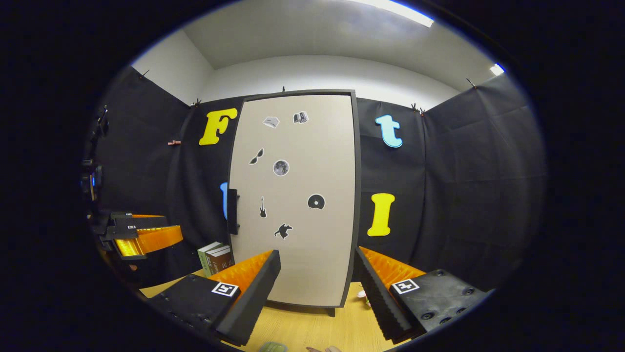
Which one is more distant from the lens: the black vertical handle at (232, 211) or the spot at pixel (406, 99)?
spot at pixel (406, 99)
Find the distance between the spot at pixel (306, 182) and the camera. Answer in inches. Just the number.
14.6
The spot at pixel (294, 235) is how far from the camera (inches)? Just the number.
14.3
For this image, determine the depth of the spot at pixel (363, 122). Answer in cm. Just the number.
82.1
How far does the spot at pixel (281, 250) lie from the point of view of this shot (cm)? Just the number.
36.3
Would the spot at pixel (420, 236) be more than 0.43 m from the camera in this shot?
Yes.
